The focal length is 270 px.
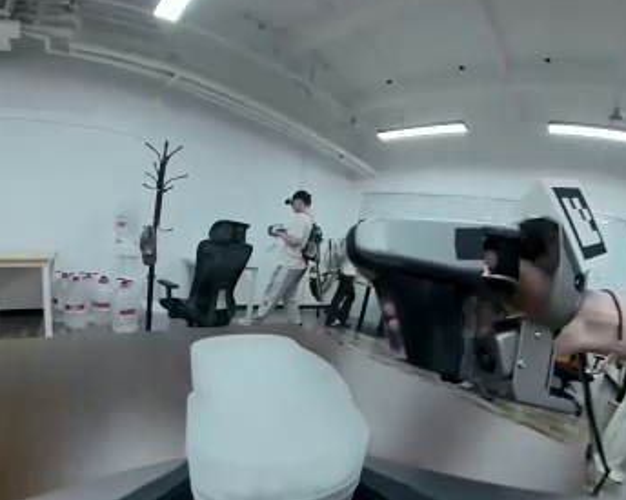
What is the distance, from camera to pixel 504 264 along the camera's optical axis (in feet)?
0.48

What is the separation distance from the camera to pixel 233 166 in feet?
11.66

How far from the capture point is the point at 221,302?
187.9cm

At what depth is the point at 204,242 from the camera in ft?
5.70

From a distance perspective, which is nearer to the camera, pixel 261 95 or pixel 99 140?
pixel 99 140

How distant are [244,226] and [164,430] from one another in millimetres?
1752

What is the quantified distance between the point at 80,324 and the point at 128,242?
39.11 inches

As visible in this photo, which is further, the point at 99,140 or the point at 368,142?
the point at 368,142

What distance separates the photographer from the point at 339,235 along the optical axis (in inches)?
203.53

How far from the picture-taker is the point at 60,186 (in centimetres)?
208.8

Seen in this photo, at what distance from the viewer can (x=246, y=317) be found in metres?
3.28

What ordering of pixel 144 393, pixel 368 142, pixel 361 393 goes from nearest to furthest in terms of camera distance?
pixel 144 393 → pixel 361 393 → pixel 368 142

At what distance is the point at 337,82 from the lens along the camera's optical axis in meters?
4.05

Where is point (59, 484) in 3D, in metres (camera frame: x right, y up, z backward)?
(-0.213, -0.188, -0.114)

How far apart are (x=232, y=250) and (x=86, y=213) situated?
1793 millimetres

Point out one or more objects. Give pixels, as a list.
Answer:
- container (268, 459)

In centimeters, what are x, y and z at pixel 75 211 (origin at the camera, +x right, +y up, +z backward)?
(-230.2, 52.3, -219.8)

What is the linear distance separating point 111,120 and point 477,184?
4.82 meters
